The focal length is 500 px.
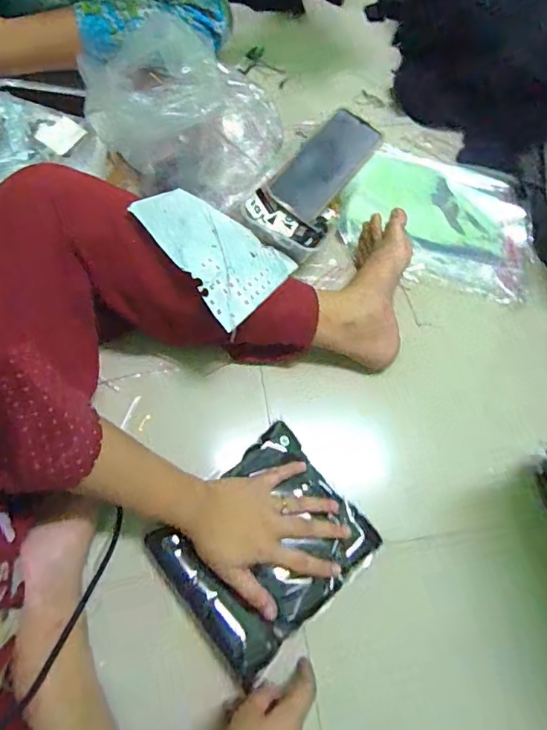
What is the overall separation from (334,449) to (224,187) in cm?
40.0

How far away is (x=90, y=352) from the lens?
53.1cm

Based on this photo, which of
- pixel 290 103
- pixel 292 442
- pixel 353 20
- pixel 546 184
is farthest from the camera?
pixel 353 20

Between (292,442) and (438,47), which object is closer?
(292,442)

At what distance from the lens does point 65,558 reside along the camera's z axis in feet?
1.629

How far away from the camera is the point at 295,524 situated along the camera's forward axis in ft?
1.818

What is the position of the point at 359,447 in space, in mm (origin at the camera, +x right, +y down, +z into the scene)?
(115, 102, 758)

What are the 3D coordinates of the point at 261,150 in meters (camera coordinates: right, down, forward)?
(-0.018, -0.313, 0.670)

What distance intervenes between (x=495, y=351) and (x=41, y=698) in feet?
2.082

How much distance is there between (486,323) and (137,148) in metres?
0.524

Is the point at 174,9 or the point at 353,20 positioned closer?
the point at 174,9

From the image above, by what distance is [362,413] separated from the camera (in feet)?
2.510

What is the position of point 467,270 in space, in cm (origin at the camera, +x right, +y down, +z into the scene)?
(27.0, -14.5, 72.3)

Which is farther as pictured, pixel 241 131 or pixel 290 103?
pixel 290 103

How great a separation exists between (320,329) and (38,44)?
592 mm

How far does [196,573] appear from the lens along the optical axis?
53.1cm

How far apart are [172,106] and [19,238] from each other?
0.771 feet

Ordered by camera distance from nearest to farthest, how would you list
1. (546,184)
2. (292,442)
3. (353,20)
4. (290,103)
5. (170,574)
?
(170,574) < (292,442) < (546,184) < (290,103) < (353,20)

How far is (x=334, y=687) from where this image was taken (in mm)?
673

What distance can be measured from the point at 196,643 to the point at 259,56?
0.877m

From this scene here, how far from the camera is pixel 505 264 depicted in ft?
2.380

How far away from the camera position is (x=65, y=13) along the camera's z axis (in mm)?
622

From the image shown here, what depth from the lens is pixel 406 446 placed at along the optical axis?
0.752 meters
